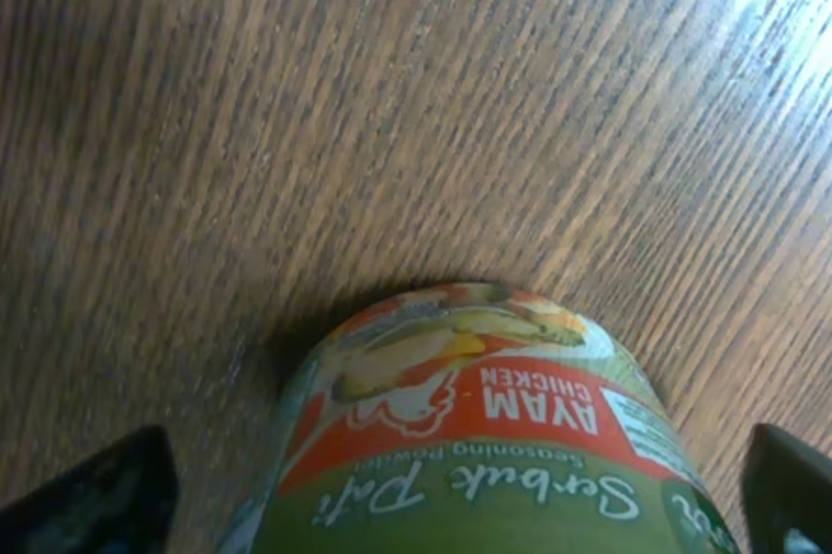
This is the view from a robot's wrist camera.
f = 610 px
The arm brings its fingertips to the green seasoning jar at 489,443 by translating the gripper 3 mm to the right, 29 mm up and 27 mm back.
